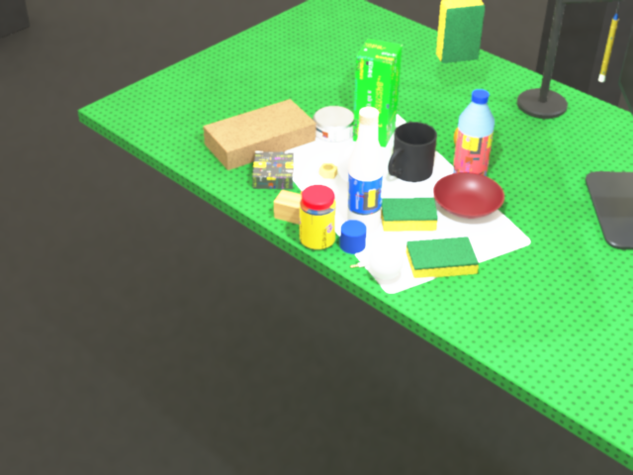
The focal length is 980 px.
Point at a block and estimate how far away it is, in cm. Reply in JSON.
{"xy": [287, 207], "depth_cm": 171.9}
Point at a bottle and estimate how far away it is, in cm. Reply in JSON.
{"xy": [366, 173], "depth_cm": 163.1}
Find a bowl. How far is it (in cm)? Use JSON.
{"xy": [468, 194], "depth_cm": 179.8}
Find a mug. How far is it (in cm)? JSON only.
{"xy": [412, 156], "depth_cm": 179.2}
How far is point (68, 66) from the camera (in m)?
3.731
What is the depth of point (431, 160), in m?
1.816
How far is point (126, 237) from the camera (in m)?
2.962
